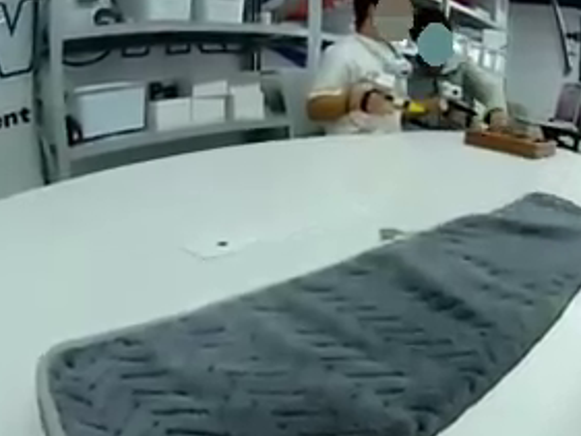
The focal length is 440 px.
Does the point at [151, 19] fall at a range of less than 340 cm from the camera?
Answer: Yep
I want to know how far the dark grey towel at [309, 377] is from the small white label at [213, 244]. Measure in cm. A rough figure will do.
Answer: 25 cm
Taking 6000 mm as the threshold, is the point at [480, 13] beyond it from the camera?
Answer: Nope
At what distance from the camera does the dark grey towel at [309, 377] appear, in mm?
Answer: 213 mm
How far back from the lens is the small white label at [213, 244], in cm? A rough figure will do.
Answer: 44 cm
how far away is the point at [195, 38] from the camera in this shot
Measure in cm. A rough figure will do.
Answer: 269 cm
